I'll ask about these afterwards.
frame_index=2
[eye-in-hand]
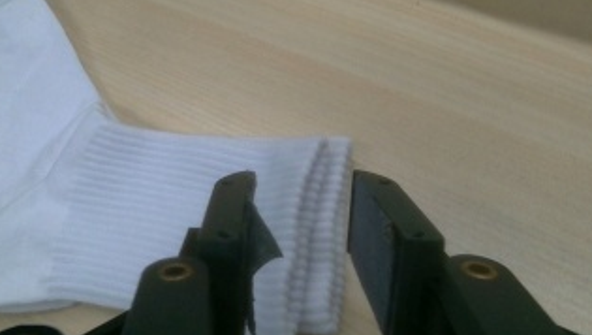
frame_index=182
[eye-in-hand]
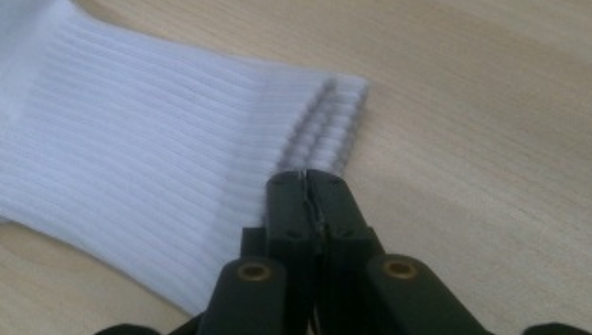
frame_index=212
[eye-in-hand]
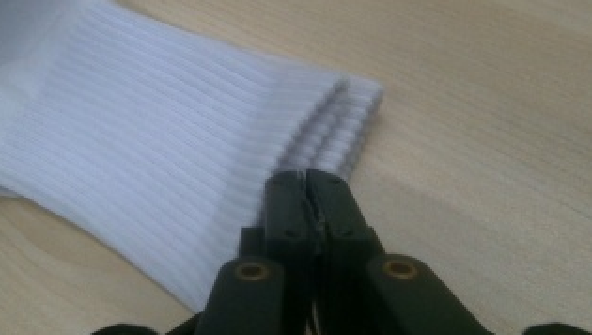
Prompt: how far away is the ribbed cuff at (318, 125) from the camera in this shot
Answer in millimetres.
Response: approximately 98mm

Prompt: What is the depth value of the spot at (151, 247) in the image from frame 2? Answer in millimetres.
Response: approximately 148mm

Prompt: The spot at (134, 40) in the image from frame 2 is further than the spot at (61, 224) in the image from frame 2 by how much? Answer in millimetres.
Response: approximately 46mm

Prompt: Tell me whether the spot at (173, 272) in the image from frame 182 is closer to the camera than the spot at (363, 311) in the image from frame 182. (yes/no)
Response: no

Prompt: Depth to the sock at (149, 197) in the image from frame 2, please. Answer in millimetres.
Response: approximately 159mm

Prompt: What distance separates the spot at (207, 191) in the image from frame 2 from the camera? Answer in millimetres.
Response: approximately 159mm

